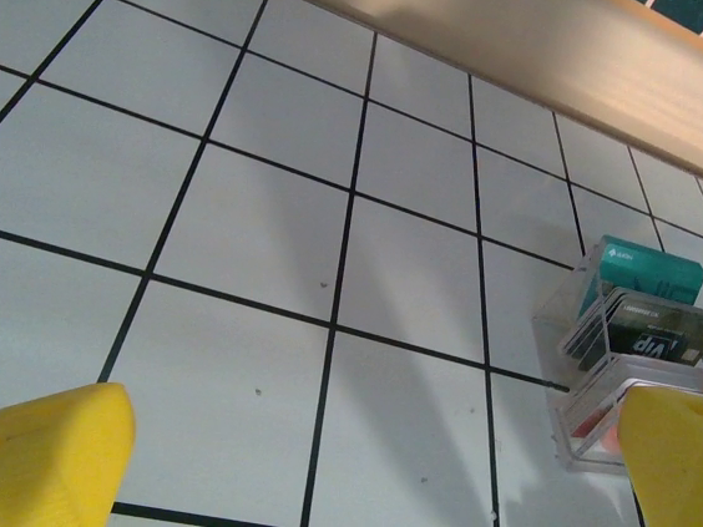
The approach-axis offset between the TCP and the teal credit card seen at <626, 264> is 19.1 centimetres.
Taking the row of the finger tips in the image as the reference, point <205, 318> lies above it.
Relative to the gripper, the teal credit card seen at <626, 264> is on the right.
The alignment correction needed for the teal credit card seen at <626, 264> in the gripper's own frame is 15.5 centimetres right and 8.0 centimetres down.
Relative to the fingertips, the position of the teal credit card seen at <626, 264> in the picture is higher.
